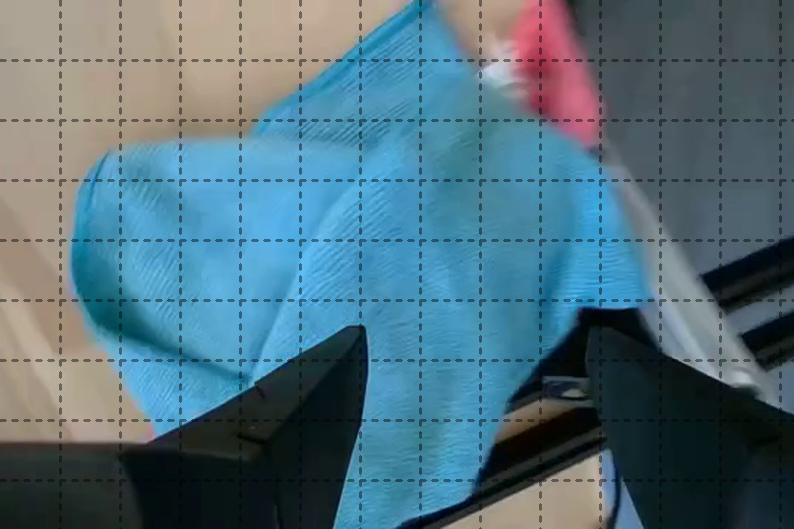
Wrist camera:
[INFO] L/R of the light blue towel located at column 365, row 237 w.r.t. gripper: Left.
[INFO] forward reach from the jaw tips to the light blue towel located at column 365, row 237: 7 centimeters.
